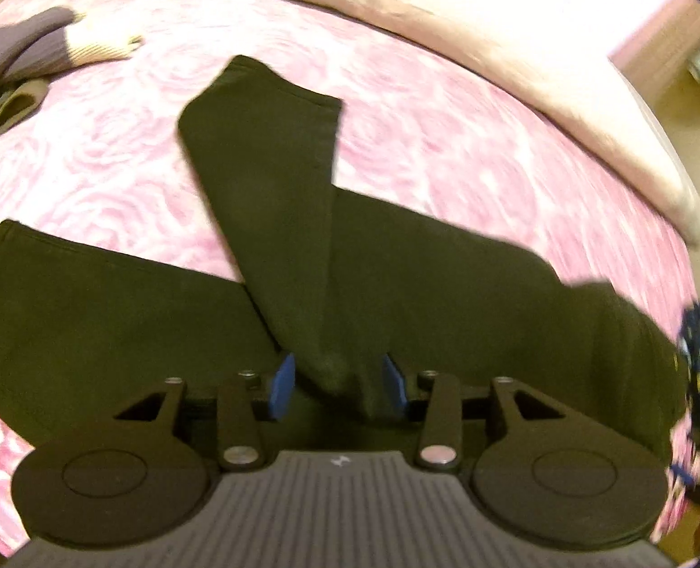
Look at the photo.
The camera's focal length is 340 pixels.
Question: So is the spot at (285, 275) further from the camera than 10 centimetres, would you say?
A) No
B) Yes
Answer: B

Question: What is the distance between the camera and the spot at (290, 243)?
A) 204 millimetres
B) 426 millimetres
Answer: A

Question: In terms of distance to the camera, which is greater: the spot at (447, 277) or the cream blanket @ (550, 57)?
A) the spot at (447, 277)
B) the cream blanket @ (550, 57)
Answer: B

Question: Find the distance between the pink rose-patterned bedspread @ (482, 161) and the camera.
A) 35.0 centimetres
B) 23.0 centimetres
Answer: A

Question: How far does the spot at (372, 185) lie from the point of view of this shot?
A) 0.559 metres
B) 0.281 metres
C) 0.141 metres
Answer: B

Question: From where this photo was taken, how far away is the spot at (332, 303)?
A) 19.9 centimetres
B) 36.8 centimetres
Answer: A

